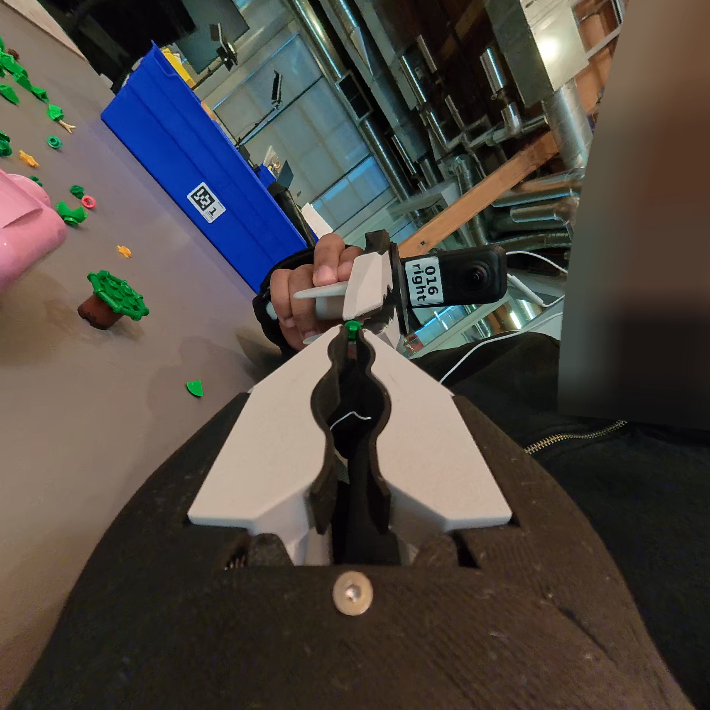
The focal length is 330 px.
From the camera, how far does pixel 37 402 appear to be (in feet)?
0.398

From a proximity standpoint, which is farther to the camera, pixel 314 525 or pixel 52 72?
pixel 52 72

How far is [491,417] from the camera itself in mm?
283

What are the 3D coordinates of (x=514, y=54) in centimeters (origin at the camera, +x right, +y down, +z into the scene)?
(106.8, -199.1, 228.3)

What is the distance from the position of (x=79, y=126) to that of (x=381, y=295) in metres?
0.371

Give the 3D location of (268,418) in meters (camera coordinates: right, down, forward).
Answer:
(-0.022, 0.017, 0.087)

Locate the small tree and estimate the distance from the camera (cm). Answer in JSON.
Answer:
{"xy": [114, 297], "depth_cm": 16.6}

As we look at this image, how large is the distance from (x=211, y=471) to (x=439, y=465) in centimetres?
5.1

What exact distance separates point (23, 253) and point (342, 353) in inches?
3.75

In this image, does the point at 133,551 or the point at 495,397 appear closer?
the point at 133,551

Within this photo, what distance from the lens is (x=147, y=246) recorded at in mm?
288

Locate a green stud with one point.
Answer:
[351,328]

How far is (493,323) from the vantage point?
4.825 meters

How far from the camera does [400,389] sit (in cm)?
9.8

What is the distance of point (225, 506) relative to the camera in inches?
2.58

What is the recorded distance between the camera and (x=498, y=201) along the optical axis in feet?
10.674

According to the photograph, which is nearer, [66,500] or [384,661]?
[384,661]

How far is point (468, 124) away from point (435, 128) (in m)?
0.380

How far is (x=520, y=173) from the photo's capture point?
2.824m
